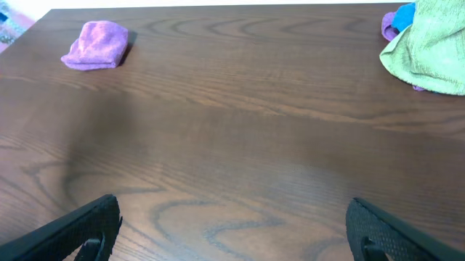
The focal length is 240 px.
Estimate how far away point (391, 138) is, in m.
0.359
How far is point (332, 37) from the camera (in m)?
0.505
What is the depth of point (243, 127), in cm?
42.6
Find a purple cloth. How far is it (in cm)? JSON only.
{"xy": [100, 43], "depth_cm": 59.7}
